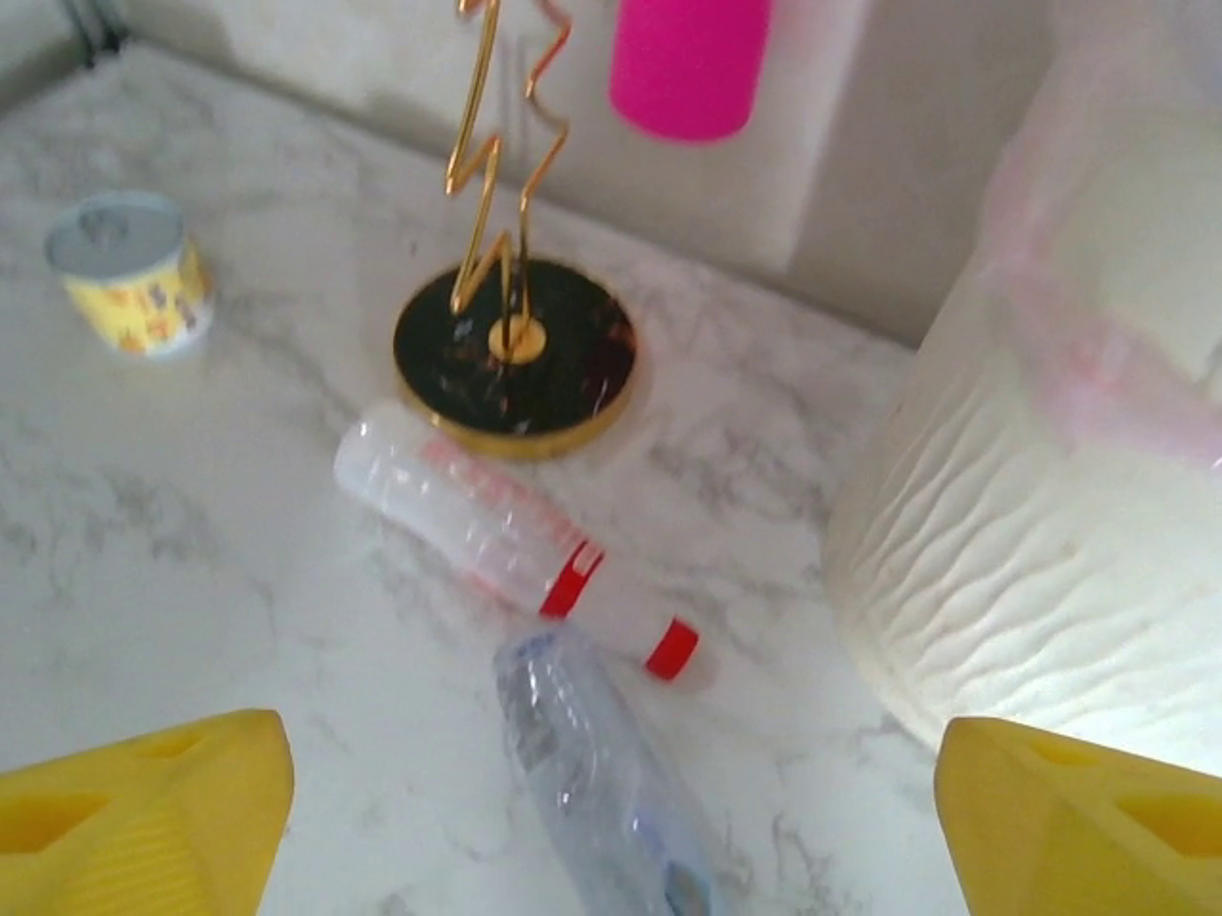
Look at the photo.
<question>Would shoving the small yellow tub near [125, 277] rightward bring it closer to the middle of the picture?</question>
<answer>yes</answer>
<question>If air were blown at the small yellow tub near [125, 277] from the photo's middle outward, which way would the small yellow tub near [125, 277] be pushed, right or left?</question>
<answer>left</answer>
